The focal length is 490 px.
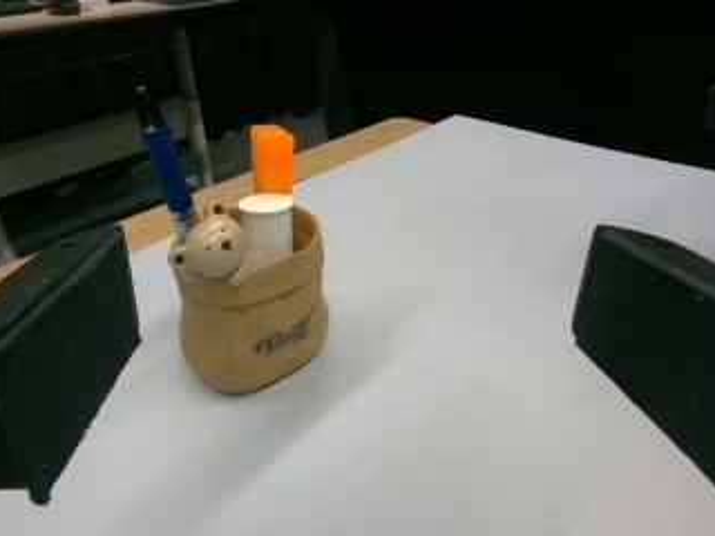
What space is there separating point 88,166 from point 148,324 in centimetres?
156.9

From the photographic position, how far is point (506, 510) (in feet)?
0.69

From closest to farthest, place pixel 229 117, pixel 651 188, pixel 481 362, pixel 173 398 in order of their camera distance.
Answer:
pixel 173 398
pixel 481 362
pixel 651 188
pixel 229 117

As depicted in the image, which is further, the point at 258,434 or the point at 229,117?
the point at 229,117

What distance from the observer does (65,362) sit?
69mm

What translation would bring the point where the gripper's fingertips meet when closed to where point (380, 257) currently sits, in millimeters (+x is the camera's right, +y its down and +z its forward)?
(16, -10, 260)

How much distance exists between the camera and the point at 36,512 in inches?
7.93

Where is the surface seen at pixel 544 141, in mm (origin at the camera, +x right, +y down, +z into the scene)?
(211, -144, 569)

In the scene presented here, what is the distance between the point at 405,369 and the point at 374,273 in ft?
0.32

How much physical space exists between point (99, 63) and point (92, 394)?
2157 mm

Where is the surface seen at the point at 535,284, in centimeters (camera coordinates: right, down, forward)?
(12.1, 1.1, 34.3)

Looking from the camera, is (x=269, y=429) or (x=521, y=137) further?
(x=521, y=137)

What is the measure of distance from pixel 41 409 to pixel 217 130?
2504 millimetres

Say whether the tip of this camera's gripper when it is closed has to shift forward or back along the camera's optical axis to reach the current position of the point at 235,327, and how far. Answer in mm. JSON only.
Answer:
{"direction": "forward", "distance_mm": 120}

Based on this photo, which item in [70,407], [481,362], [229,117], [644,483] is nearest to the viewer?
[70,407]

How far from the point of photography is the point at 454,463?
0.23 m

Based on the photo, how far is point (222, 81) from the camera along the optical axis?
227.8cm

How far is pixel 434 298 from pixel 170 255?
0.18 metres

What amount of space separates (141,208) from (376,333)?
1.78m

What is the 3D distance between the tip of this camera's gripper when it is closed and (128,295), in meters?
0.05

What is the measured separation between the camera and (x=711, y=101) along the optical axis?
0.993 ft

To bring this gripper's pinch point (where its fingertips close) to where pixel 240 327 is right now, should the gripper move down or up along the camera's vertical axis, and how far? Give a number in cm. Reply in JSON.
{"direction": "down", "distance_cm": 2.7}

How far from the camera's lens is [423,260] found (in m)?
0.37

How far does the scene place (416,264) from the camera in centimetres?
36.4

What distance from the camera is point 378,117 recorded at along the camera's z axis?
1.44 m

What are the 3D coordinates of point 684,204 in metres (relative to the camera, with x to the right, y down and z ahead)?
(0.280, -0.055, 0.438)
